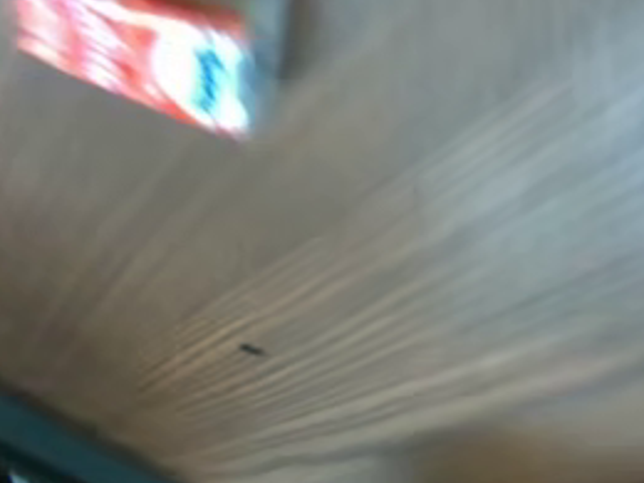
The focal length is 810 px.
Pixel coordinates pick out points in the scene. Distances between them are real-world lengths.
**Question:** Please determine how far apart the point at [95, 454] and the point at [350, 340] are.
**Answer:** approximately 285 millimetres

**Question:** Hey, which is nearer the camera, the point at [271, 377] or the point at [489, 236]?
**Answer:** the point at [489, 236]

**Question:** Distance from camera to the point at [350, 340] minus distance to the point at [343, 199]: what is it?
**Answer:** approximately 79 millimetres

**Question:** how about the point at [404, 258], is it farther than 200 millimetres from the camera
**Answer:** yep

